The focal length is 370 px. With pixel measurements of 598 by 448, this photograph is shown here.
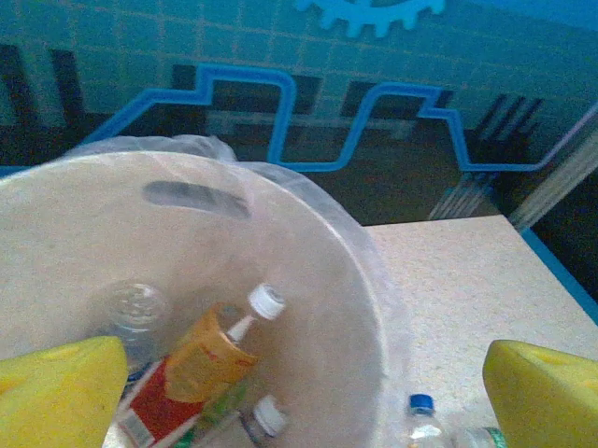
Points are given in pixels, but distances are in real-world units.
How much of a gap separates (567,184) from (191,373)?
842 millimetres

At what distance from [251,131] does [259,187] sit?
0.217 metres

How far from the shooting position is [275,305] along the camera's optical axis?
31.7 cm

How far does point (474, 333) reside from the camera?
0.609 metres

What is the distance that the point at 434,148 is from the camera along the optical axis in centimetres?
60.6

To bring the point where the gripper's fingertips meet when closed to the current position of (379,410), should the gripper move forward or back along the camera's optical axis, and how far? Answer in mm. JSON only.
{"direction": "forward", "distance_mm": 89}

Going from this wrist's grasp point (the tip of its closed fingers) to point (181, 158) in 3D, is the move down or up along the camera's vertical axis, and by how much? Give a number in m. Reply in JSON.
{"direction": "up", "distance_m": 0.083}

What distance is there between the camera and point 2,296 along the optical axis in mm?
247

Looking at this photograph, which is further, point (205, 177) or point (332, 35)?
point (332, 35)

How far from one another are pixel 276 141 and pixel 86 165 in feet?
0.924

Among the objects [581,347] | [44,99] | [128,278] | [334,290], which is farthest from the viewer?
[581,347]

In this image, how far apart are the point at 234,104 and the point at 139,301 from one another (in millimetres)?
244

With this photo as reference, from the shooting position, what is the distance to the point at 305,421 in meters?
0.297

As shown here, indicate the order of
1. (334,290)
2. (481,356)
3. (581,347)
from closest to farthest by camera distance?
(334,290)
(481,356)
(581,347)

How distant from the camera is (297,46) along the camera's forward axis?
403 mm

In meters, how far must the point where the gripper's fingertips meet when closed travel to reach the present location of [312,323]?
0.212

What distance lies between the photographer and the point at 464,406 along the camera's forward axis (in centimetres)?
51.7

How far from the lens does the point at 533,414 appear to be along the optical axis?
0.244 feet

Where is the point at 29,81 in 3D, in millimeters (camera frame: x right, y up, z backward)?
(-259, 137, -346)

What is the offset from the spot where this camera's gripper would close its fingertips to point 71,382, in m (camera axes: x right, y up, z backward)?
(-0.047, 0.002, 0.020)

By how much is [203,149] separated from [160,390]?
0.688 feet

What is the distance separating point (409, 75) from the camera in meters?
0.479

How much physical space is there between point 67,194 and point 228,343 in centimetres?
16.5

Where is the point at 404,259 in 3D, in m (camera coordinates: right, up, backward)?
(0.198, -0.067, -0.684)

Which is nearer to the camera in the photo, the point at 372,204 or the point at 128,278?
the point at 128,278

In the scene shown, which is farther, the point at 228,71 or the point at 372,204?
the point at 372,204

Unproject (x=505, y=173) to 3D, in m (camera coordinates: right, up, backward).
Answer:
(0.416, 0.102, -0.728)
